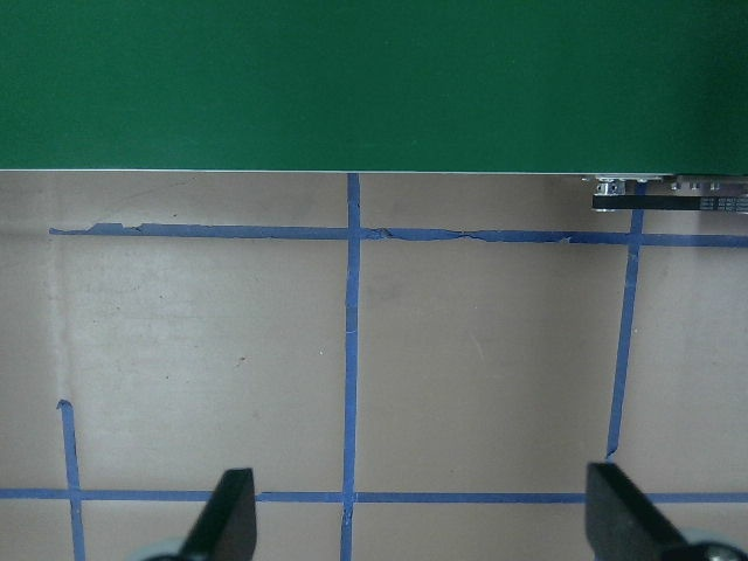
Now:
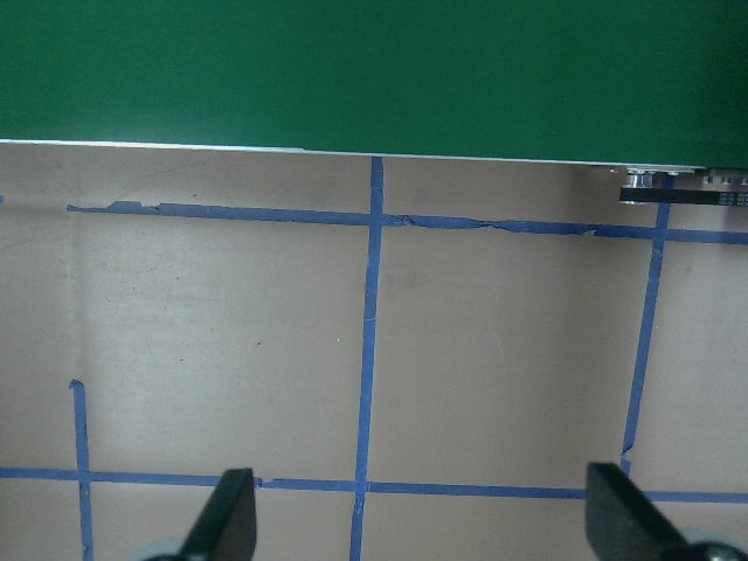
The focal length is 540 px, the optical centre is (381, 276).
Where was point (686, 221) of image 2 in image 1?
[660, 226]
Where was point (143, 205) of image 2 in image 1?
[124, 226]
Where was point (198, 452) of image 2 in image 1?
[186, 468]
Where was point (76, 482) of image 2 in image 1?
[67, 501]
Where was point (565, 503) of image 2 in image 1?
[552, 507]
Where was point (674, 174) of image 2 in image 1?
[644, 181]
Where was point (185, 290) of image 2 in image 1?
[168, 308]
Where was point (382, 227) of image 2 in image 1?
[361, 240]
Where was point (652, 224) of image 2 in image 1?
[627, 230]
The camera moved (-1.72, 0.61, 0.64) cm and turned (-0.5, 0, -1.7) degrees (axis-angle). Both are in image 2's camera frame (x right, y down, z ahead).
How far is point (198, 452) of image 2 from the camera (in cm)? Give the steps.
Same point in image 1: (186, 468)
Lens distortion: small
With the camera's turn undone = (186, 468) rotated by (0.5, 0, 1.7) degrees = (181, 457)
Disparity in x = 181 − 198 = -17 px
Pixels from centre = 181 − 381 = -200 px
Depth = (focal length × move right − pixels from centre × move ahead) / disparity = (540 × (-1.72) − (-200) × 0.64) / (-17) = (-928.8 − (-128)) / (-17) = -800.8 / (-17) = 47.1 cm
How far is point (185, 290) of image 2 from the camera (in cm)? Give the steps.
Same point in image 1: (168, 308)
Lens distortion: small
With the camera's turn undone = (168, 308) rotated by (0.5, 0, 1.7) degrees = (167, 297)
Disparity in x = 167 − 185 = -18 px
Pixels from centre = 167 − 381 = -214 px
Depth = (focal length × move right − pixels from centre × move ahead) / disparity = (540 × (-1.72) − (-214) × 0.64) / (-18) = (-928.8 − (-136.96)) / (-18) = -791.84 / (-18) = 44.0 cm
